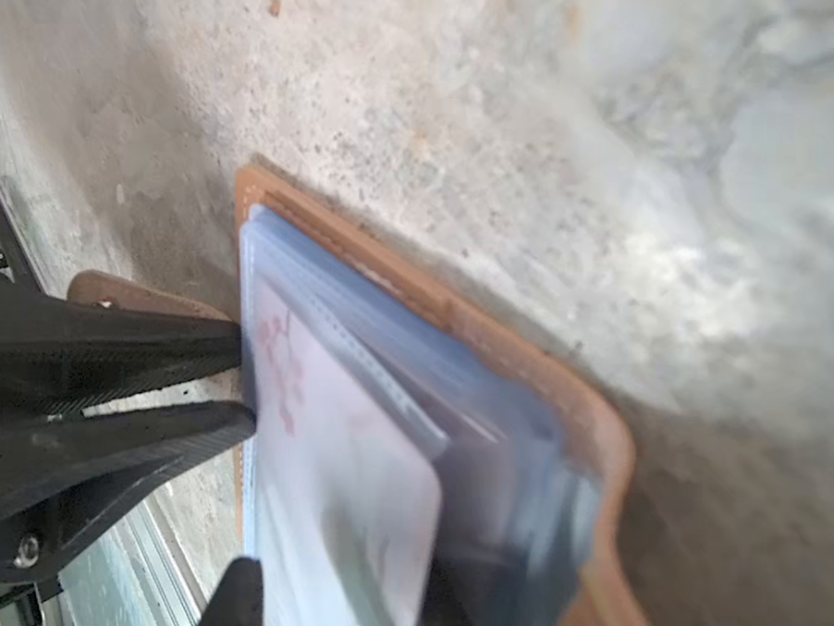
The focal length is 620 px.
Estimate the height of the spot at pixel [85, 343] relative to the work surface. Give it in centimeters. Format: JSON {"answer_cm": 3.3}
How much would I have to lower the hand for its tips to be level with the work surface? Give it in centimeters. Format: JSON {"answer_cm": 2.1}
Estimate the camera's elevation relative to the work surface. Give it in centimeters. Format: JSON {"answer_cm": 6.1}
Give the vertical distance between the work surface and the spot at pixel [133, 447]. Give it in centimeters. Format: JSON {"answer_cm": 3.1}
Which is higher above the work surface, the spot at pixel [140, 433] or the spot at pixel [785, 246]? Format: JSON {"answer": "spot at pixel [140, 433]"}
